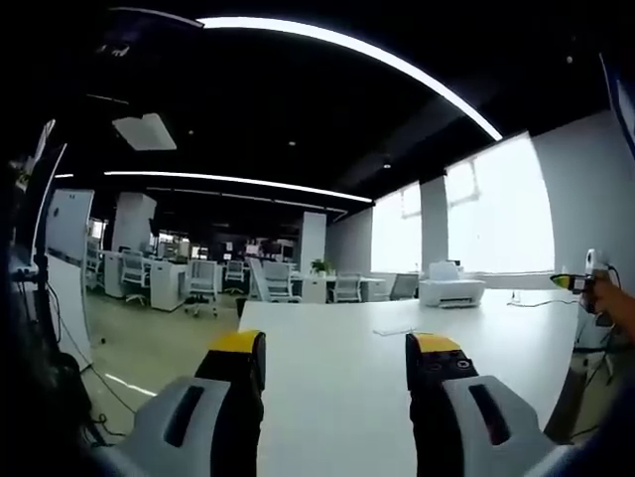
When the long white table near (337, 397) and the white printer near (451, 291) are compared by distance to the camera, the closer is the long white table.
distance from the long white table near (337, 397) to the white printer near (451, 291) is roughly one hundred seven centimetres
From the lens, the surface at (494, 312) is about seventy-six centimetres away.
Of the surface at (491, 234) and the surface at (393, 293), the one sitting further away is the surface at (393, 293).
